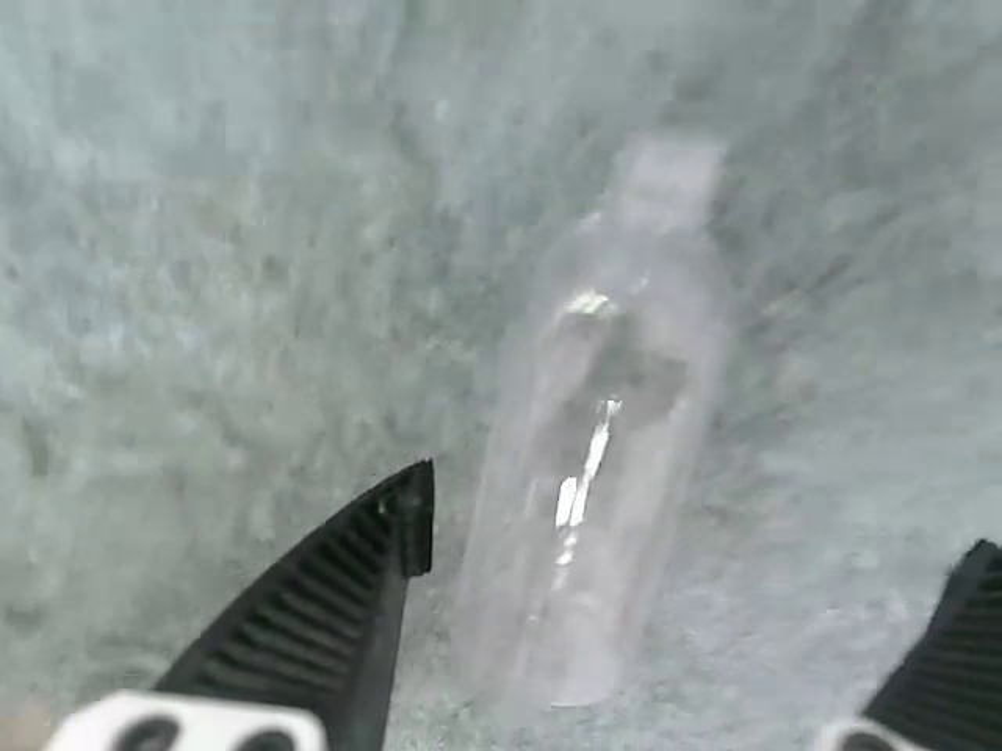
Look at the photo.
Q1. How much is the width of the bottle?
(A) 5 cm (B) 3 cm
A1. A

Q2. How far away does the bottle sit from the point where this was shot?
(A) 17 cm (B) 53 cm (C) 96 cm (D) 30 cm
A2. A

